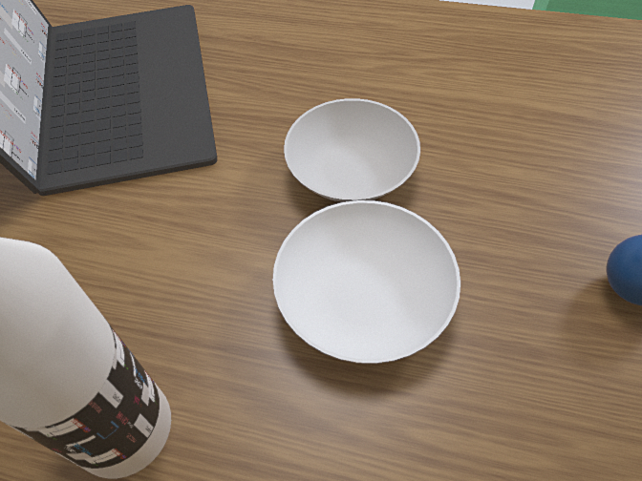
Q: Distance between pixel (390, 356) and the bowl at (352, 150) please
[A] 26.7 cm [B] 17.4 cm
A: A
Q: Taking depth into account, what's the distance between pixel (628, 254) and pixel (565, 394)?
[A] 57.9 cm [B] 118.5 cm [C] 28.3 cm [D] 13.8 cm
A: D
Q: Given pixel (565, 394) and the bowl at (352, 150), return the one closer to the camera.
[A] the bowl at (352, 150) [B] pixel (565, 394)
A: B
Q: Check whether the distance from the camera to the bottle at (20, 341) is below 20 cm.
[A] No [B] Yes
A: A
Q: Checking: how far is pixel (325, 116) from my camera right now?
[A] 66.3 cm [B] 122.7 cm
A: A
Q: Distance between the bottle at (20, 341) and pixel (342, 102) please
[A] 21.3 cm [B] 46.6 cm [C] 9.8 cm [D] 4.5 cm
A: B
